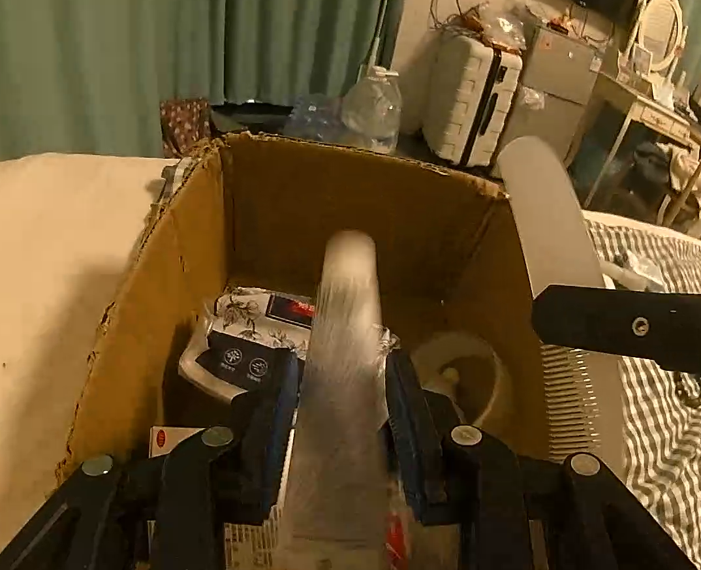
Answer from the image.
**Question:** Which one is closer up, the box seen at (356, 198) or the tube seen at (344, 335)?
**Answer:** the tube

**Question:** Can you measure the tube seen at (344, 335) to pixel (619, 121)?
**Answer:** 212 cm

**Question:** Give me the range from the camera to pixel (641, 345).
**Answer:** 8 cm

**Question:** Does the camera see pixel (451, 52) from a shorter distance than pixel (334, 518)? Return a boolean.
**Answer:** false

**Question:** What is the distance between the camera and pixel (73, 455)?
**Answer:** 11 cm

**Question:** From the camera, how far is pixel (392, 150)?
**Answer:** 156 cm

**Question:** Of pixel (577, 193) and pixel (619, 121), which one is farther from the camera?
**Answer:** pixel (577, 193)

